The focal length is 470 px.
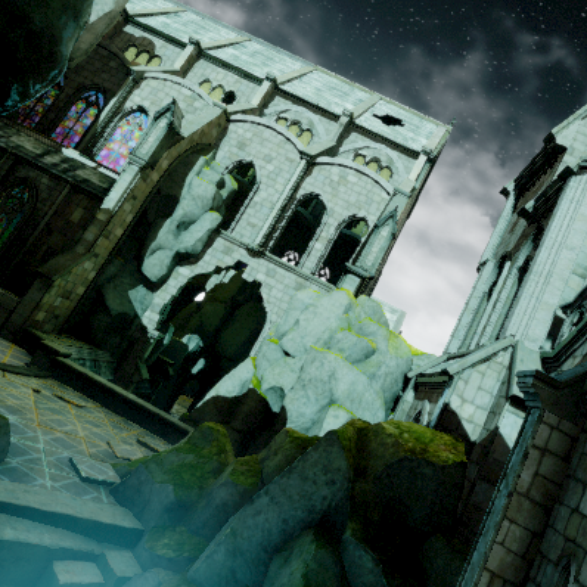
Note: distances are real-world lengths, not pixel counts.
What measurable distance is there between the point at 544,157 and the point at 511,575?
52.2 feet

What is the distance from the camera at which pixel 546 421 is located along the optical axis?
612cm

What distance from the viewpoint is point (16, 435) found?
12.4m

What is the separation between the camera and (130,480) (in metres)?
11.4

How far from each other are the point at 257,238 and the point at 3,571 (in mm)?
19521

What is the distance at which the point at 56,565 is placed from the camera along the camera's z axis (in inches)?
353

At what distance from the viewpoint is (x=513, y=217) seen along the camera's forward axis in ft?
62.7

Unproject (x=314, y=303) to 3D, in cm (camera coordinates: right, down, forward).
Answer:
(103, 37, 2052)

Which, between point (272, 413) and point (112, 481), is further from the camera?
point (272, 413)

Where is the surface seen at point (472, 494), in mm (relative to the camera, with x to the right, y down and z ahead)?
(3838, 4248, 9838)

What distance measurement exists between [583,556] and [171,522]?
812 centimetres

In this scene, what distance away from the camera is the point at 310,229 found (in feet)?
139

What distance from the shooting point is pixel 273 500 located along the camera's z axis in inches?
348

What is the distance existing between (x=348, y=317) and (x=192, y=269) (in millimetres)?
10697

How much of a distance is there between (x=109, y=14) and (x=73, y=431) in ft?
75.2

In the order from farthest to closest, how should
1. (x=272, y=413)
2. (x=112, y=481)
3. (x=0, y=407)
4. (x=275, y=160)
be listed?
1. (x=275, y=160)
2. (x=272, y=413)
3. (x=0, y=407)
4. (x=112, y=481)

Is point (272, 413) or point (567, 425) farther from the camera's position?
point (272, 413)

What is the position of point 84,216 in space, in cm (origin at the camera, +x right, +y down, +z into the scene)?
(-984, -380, 2381)

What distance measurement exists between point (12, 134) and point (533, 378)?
27.9 metres

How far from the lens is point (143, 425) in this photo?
18452 mm

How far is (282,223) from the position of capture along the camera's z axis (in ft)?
88.3

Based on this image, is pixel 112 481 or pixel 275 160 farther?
pixel 275 160

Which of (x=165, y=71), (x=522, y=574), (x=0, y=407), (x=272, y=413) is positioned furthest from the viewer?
(x=165, y=71)
